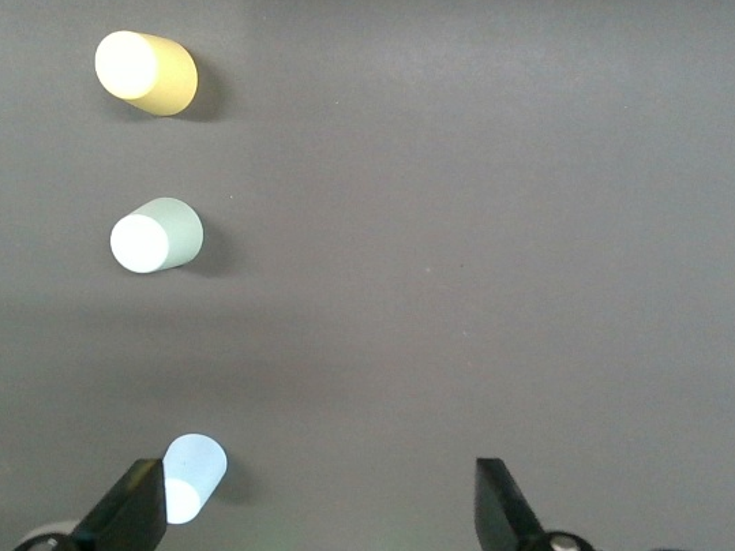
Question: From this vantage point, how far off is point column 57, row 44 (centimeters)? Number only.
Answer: 52.7

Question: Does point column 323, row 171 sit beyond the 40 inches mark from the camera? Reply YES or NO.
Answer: NO

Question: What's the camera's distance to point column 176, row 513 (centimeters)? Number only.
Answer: 55.5

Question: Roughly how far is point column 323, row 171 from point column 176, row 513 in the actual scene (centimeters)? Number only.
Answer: 40.3

